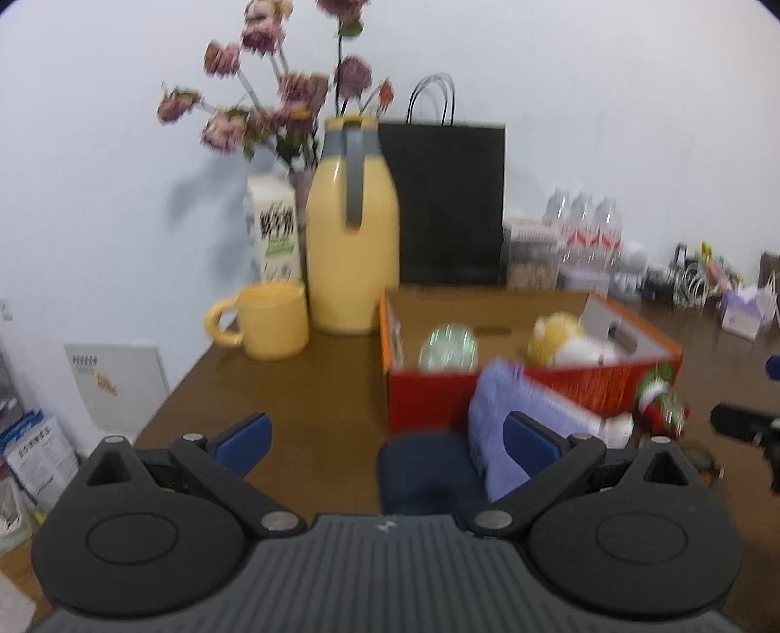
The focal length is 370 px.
[request] Sliding the camera sideways to get the yellow mug out of the shot quickest, which way should it move, left or right?
[reply] right
[request] Suppose a robot must pull the yellow mug, not push it, so it lines up with the image centre. Which side of the yellow mug should the gripper hold, right or left?
[reply] right
